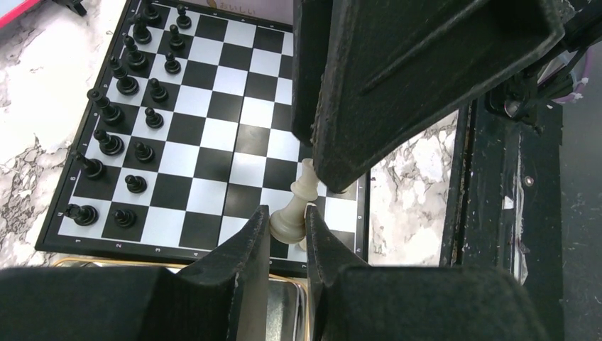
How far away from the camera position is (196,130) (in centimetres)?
29.8

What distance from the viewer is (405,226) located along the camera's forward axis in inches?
12.95

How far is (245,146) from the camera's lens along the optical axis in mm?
303

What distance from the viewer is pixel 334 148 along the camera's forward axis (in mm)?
101

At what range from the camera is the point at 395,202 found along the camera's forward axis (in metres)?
0.34

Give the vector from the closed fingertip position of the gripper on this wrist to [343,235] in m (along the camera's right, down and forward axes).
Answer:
(0.045, 0.040, 0.146)

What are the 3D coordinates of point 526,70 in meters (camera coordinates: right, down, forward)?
(0.300, -0.139, 0.410)

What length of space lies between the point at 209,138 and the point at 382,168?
18.8 centimetres

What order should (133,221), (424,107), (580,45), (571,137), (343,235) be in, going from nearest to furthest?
(424,107), (133,221), (343,235), (580,45), (571,137)

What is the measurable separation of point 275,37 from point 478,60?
29.9 centimetres

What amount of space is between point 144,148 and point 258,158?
0.10 meters

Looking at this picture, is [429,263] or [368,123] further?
[429,263]

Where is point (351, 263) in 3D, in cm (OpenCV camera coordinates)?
(1.2, 2.3, 8.0)

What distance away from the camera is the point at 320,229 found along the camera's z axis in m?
0.11

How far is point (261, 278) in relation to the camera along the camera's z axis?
9.0 cm

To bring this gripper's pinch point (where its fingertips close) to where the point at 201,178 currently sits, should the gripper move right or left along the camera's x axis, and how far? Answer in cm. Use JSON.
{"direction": "left", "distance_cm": 8.8}

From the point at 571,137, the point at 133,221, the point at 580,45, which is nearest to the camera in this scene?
the point at 133,221

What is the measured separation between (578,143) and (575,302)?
0.682 feet

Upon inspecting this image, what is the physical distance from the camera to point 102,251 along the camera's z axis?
0.827 ft

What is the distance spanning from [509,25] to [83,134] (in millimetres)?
322

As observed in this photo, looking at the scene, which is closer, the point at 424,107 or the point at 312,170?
the point at 424,107

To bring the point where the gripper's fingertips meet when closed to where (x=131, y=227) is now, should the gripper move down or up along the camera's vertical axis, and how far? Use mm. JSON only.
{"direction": "down", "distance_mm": 27}

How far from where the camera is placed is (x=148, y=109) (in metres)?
0.28

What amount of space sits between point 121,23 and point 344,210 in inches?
11.84

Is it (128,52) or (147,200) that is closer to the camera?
(147,200)

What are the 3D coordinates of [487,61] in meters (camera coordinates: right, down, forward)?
(0.055, -0.034, 0.091)

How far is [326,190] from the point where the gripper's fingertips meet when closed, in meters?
0.16
